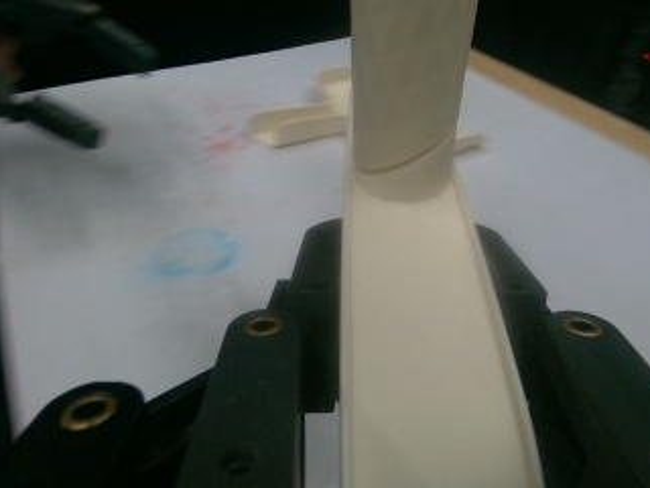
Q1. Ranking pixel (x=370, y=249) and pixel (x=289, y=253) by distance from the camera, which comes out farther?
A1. pixel (x=289, y=253)

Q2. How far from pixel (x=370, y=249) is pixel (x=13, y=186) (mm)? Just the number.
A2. 350

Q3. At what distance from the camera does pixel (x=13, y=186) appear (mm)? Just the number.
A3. 342

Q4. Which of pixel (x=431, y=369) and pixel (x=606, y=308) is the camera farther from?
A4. pixel (x=606, y=308)

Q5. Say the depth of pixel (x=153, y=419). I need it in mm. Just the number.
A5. 66

